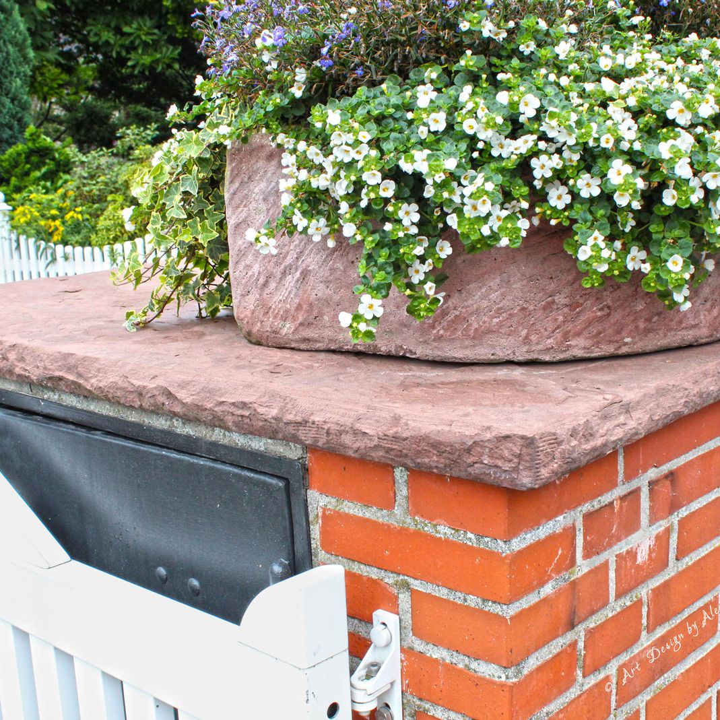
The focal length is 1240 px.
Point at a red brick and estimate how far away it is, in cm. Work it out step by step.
Location: (447, 555)
Edge pixels: (322, 536), (566, 571)
Size in pixels = √((566 − 322)² + (571 − 536)²) = 246 px
Real size ≈ 26.0 cm
Distance from the camera = focal length × real size ÷ size in pixels = 1240 × 26.0 ÷ 246 = 131.1 cm
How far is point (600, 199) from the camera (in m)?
1.36
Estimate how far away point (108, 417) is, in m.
1.63
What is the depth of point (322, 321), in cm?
156.1
